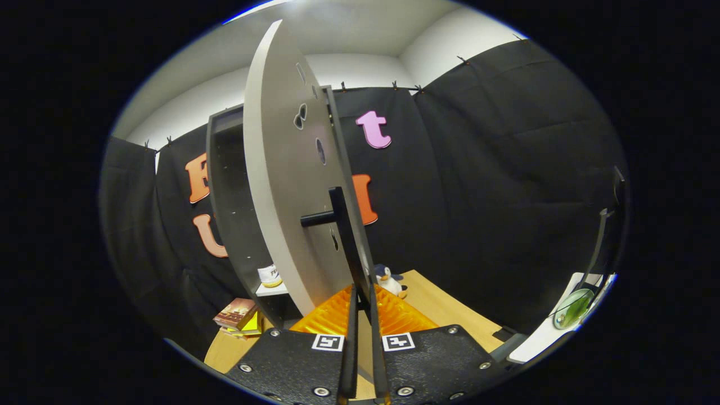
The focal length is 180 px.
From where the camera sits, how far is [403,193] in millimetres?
892

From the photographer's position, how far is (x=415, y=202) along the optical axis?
0.907 m

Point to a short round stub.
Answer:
[317, 218]

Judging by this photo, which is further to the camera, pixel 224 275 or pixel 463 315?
pixel 224 275

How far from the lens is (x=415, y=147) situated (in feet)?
2.948

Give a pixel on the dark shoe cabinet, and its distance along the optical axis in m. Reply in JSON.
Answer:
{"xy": [228, 197], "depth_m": 0.457}

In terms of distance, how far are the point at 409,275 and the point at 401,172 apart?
0.565 meters

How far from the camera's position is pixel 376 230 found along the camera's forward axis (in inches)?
34.26

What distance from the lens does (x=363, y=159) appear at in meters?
0.843

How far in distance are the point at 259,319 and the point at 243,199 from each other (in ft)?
1.980

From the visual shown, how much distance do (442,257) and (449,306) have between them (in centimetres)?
48.7

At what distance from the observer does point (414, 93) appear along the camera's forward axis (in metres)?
0.909

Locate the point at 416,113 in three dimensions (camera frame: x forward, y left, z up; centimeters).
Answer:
(88.0, -29.1, 62.5)

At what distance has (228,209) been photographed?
17.51 inches

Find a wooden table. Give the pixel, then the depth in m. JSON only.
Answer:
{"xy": [449, 312], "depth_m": 0.478}

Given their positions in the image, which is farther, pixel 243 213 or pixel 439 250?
pixel 439 250

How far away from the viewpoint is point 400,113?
0.873 m

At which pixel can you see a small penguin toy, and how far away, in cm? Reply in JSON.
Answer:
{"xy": [389, 280], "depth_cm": 62.2}

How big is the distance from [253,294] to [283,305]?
9.84 inches

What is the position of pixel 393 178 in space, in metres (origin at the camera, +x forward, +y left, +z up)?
(0.878, -0.138, 0.175)

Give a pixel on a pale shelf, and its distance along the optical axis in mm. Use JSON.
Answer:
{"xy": [272, 290], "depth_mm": 439}

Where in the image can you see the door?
(287, 168)
